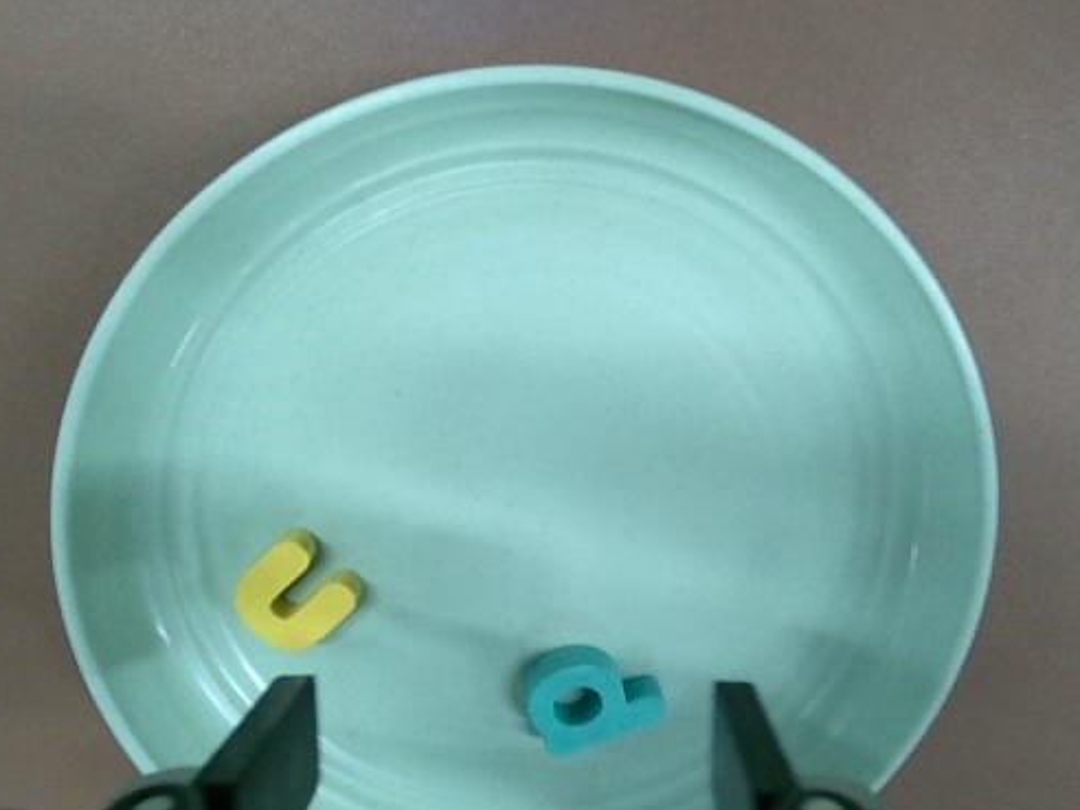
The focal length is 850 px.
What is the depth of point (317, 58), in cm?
17.7
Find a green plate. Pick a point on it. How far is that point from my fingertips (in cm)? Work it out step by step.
Where the fingertips would meet: pixel (520, 714), depth ≈ 16.4 cm
Green plate: pixel (530, 205), depth ≈ 18.0 cm
Forward = object depth - fingertip depth = 18.0 - 16.4 = 1.6 cm
Right of the fingertips ≈ 0.1 cm
Down from the fingertips ≈ -10.2 cm
Total distance = √(forward² + right² + down²) = √(1.6² + 0.1² + (-10.2)²) = 10.3 cm
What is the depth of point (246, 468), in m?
0.190
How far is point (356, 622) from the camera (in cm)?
20.2
